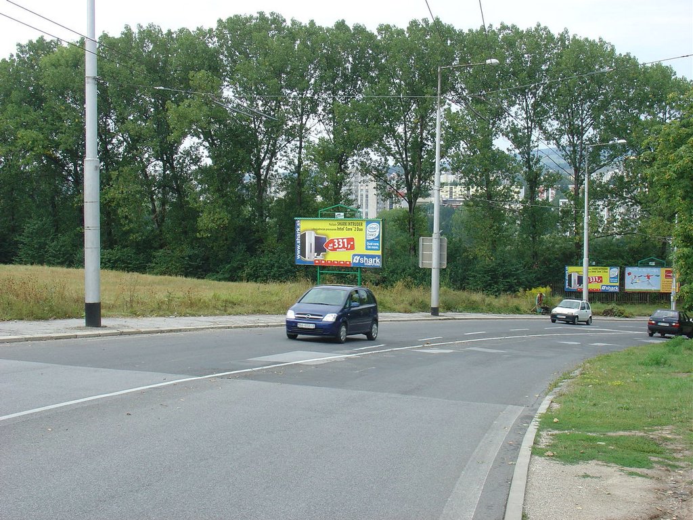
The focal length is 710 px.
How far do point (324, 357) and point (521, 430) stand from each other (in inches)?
287

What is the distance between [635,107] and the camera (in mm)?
60500

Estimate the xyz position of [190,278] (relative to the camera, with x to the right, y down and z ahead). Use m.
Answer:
(-11.09, 1.32, 50.28)

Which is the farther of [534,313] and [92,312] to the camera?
[534,313]

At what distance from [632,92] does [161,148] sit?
40.0 m

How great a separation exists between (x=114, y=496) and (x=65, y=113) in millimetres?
56417

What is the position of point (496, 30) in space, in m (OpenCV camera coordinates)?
(13.38, -20.50, 63.12)

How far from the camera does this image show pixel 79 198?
2312 inches

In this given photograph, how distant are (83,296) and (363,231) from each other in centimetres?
1567

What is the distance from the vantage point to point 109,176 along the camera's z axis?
60438 mm

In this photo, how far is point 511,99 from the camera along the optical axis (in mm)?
61344

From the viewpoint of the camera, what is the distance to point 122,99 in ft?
187

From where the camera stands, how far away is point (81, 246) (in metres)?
63.5

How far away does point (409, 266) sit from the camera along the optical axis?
57750 mm

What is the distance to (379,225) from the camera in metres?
34.8

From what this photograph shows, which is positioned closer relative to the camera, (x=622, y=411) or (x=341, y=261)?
(x=622, y=411)

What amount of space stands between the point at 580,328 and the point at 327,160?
2831 cm

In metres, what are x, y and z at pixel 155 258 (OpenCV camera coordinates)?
(-16.49, -0.09, 61.00)

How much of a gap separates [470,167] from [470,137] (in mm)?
2535

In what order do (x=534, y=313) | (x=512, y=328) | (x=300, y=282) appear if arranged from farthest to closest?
(x=534, y=313) → (x=300, y=282) → (x=512, y=328)

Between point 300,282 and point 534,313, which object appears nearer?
point 300,282

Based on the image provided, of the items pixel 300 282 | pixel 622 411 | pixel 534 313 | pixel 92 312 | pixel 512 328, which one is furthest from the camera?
pixel 534 313

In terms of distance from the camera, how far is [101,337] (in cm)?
1756
